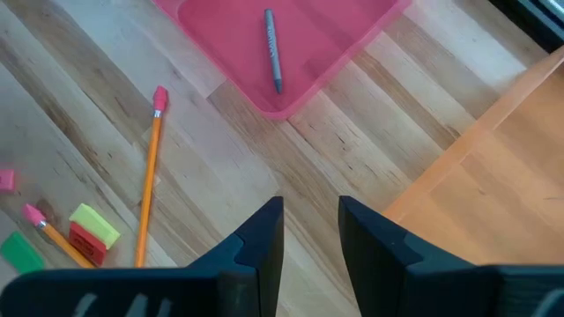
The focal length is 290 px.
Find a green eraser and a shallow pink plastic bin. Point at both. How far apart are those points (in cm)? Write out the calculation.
Green eraser: pixel (18, 252), depth ≈ 28.3 cm
Shallow pink plastic bin: pixel (326, 27), depth ≈ 28.9 cm
Difference in the image plane ≈ 38.3 cm
Depth difference = 28.9 - 28.3 = 0.6 cm
Total distance = √(difference in the image plane² + depth difference²) = √(38.3² + 0.6²) = 38.3 cm
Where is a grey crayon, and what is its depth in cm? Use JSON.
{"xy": [269, 16], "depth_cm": 28.7}
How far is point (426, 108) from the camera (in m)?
0.281
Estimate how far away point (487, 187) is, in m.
0.273
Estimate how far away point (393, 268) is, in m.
0.063
